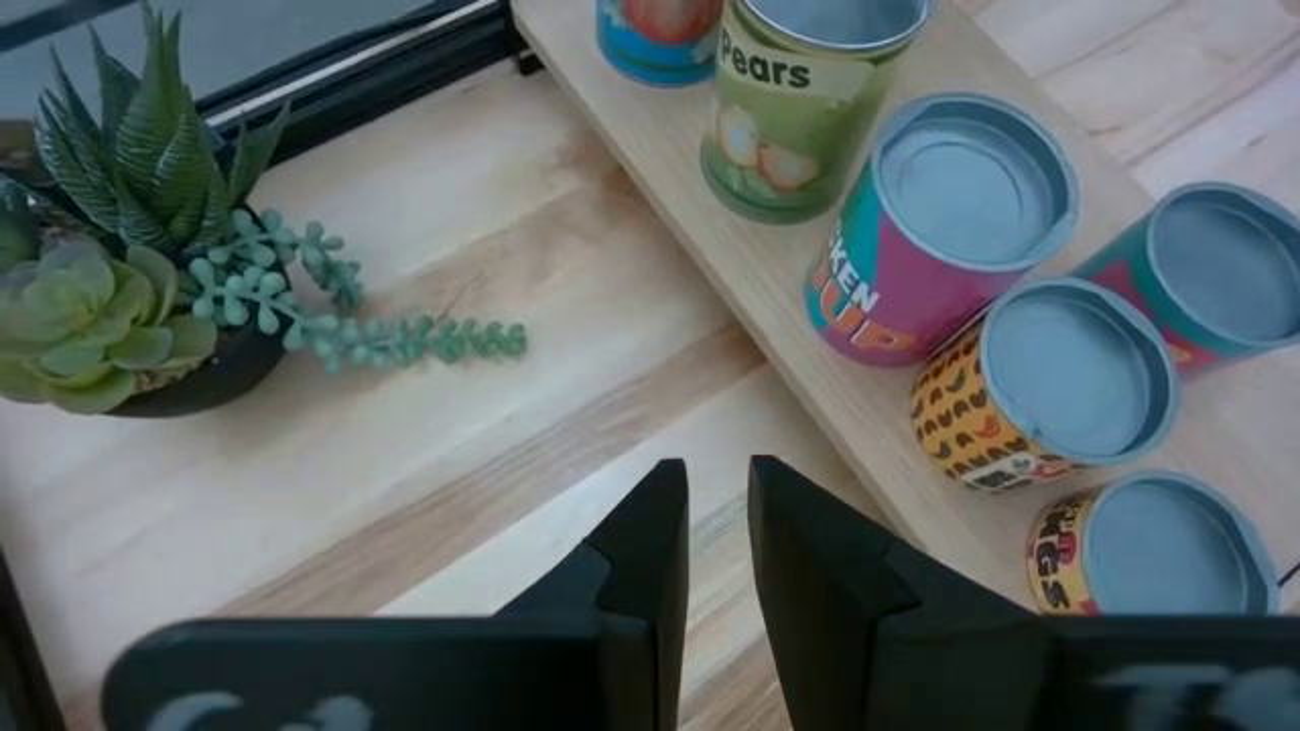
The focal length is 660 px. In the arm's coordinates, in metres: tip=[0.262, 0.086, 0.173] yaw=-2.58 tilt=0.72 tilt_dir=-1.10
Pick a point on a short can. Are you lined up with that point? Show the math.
Short can: pixel (1045, 392)
Going straight down, the gripper lands at: (646, 571)
Offset right in the image ≈ 0.122 m
Offset up in the image ≈ 0.048 m
Image right, in the arm's axes = (cos(yaw), sin(yaw)) = (cos(-2.58), sin(-2.58)) = (-0.846, -0.533)
Image up, in the arm's axes = (-sin(yaw), cos(yaw)) = (0.533, -0.846)
Move = offset right · image right + offset up · image up = 0.122 · (-0.846, -0.533) + 0.048 · (0.533, -0.846) = (-0.078, -0.106) m
Target = tip + move = (0.262, 0.086) + (-0.078, -0.106) = (0.184, -0.020) m
Length of the move = √((-0.078)² + (-0.106)²) = 0.132 m
Lined up (within 0.02 m)? 0.132 ≥ 0.02, so no
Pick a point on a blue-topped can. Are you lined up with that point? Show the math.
Blue-topped can: pixel (657, 33)
Going straight down, the gripper lands at: (646, 571)
Offset right in the image ≈ -0.001 m
Offset up in the image ≈ 0.222 m
Image right, in the arm's axes = (cos(yaw), sin(yaw)) = (cos(-2.58), sin(-2.58)) = (-0.846, -0.533)
Image up, in the arm's axes = (-sin(yaw), cos(yaw)) = (0.533, -0.846)
Move = offset right · image right + offset up · image up = -0.001 · (-0.846, -0.533) + 0.222 · (0.533, -0.846) = (0.119, -0.187) m
Target = tip + move = (0.262, 0.086) + (0.119, -0.187) = (0.381, -0.101) m
Length of the move = √(0.119² + (-0.187)²) = 0.222 m
Lined up (within 0.02 m)? 0.222 ≥ 0.02, so no
